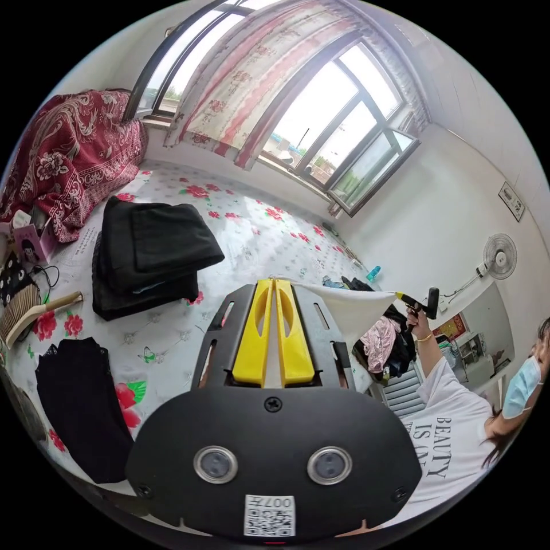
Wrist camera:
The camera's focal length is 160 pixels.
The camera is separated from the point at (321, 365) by 0.065 metres.
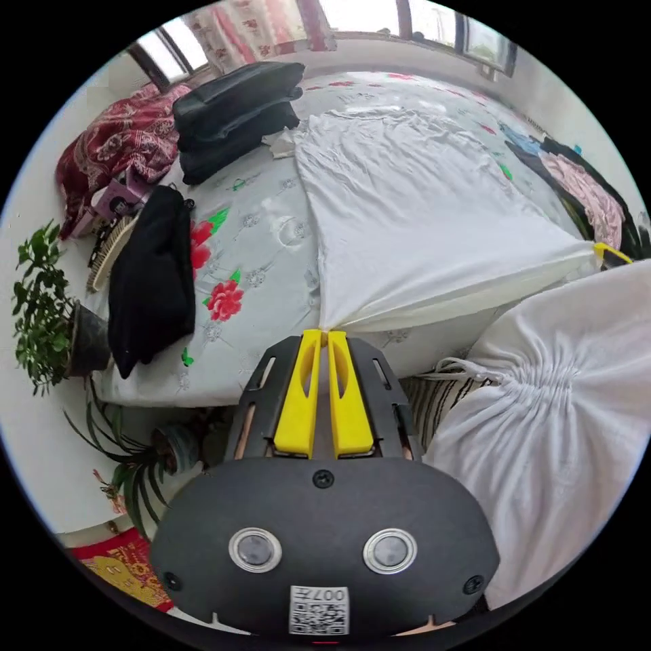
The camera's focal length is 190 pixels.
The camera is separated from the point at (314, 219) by 0.307 metres.
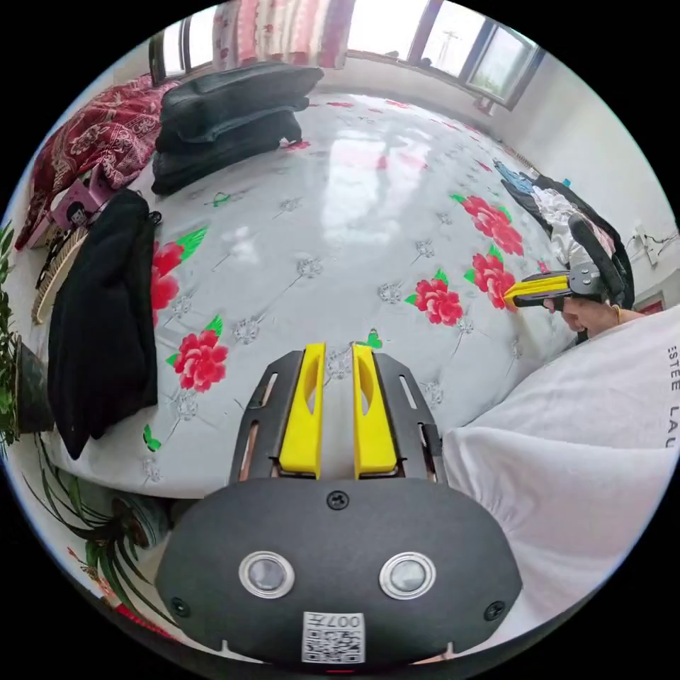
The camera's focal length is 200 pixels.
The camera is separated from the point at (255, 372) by 0.215 metres.
